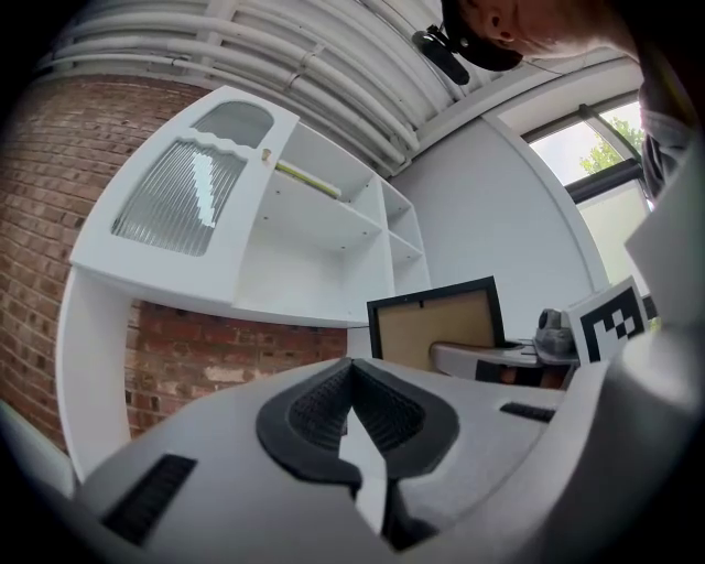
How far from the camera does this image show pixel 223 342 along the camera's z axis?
0.425 m

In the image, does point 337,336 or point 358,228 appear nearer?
point 358,228

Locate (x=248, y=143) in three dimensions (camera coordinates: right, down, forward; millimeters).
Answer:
(-255, -329, 297)

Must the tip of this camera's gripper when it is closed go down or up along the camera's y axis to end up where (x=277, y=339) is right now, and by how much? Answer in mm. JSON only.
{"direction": "down", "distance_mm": 161}

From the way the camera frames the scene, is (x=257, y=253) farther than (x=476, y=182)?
No

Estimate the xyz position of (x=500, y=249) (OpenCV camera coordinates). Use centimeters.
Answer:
(84.9, -17.2, 76.9)

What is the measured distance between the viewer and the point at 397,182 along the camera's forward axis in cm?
153.5

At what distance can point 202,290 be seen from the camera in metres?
0.191

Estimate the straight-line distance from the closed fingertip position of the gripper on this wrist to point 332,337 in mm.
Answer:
614

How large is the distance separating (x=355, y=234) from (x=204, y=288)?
0.502m

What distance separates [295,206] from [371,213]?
0.319 metres

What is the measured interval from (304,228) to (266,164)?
10.48 inches

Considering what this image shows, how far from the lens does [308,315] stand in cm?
31.5

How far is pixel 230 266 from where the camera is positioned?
22.6 centimetres

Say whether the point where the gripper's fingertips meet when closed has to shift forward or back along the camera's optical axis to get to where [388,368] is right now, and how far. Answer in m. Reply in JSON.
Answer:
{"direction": "back", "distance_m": 0.018}

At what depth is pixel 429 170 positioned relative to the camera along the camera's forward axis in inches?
49.50

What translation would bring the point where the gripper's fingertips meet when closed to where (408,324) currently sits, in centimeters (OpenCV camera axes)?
(5.6, 0.0, 7.7)

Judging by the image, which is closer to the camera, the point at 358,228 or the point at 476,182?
the point at 358,228

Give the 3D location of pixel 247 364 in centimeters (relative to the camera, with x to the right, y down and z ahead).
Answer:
(-34.5, 27.7, 45.4)

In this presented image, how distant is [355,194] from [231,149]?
612 mm

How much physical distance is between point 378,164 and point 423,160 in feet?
1.497

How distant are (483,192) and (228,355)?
1581 mm

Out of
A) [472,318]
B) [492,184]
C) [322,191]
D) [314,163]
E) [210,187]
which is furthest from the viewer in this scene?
[492,184]

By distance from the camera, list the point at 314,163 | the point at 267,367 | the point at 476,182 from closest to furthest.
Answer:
1. the point at 267,367
2. the point at 314,163
3. the point at 476,182

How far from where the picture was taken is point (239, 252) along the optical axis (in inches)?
9.43

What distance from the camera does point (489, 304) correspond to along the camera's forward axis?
134 millimetres

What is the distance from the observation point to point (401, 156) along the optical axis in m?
1.179
